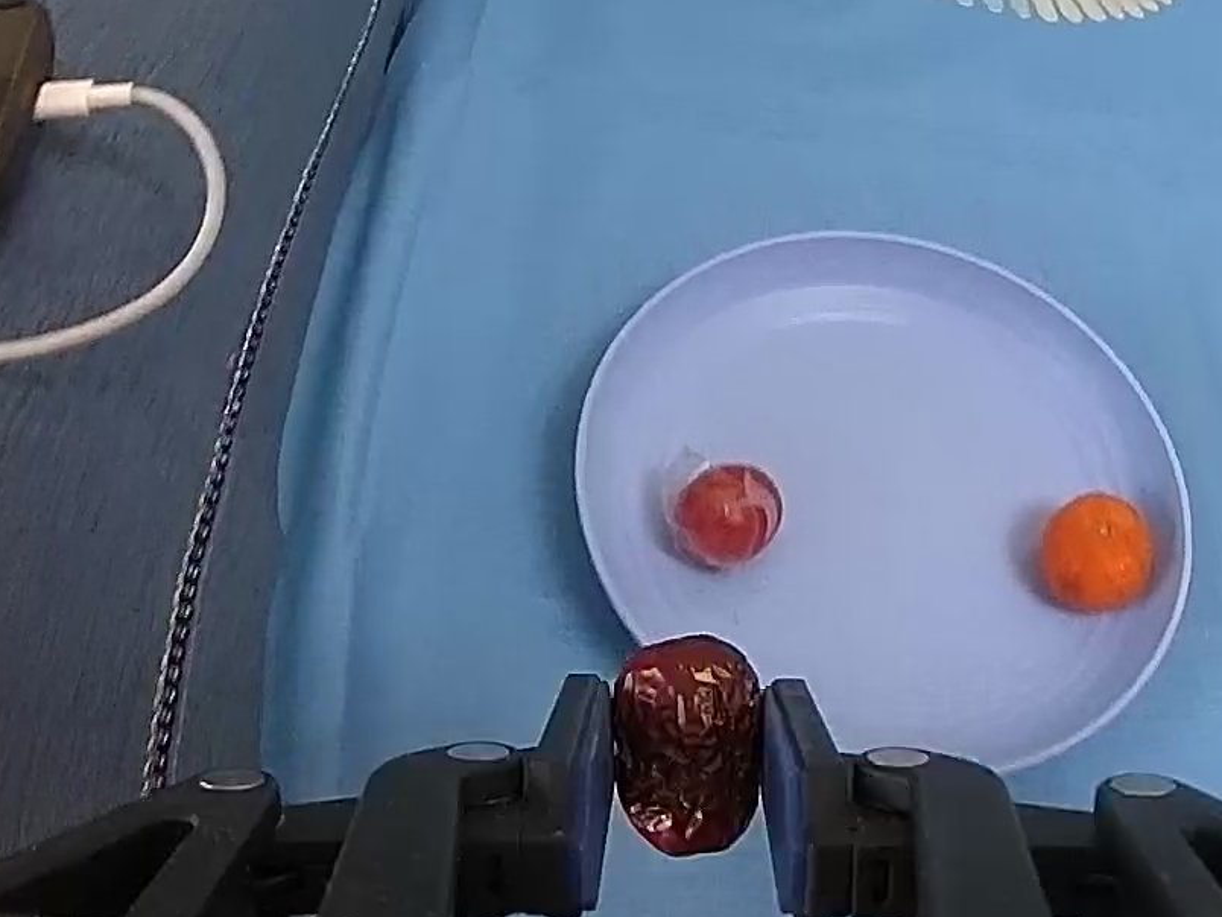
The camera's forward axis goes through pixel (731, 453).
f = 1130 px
How many centimetres is the wrinkled dark red date from the camera along each axis? The axes are x forward, y left, z up; give signed x, y, z.
(13.6, 0.1, -4.0)
